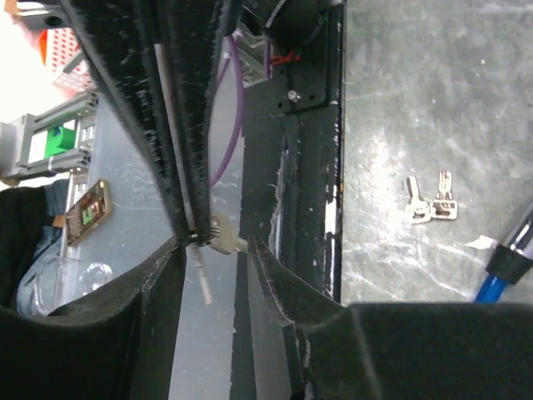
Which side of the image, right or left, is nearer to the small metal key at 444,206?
right
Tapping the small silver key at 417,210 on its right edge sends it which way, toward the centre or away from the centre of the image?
toward the centre
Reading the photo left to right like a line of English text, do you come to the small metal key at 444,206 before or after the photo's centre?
after
